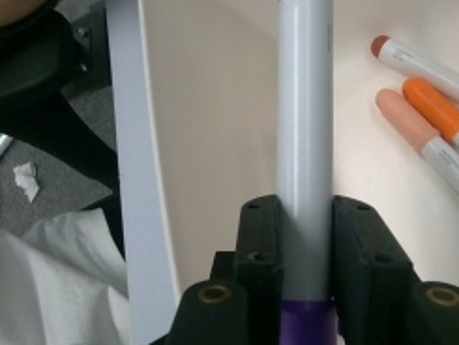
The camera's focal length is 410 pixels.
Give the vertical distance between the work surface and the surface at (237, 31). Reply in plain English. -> Its height is 2.9 inches.
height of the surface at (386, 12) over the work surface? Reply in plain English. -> It's 1.0 inches up.
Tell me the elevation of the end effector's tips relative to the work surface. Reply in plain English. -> I'd estimate 5.9 inches.
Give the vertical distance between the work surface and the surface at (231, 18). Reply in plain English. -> It's 3.2 inches up.
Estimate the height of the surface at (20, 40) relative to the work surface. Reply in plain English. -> Its height is 1.5 inches.
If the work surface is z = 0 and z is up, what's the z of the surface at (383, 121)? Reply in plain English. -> It's 0.0 inches up.
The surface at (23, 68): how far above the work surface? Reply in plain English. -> It's 1.4 inches up.
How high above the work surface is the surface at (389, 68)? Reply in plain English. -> Its height is 0.0 inches.
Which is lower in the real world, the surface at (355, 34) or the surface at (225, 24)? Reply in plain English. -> It's the surface at (355, 34).
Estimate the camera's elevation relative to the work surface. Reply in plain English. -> The camera is at 10.1 inches.
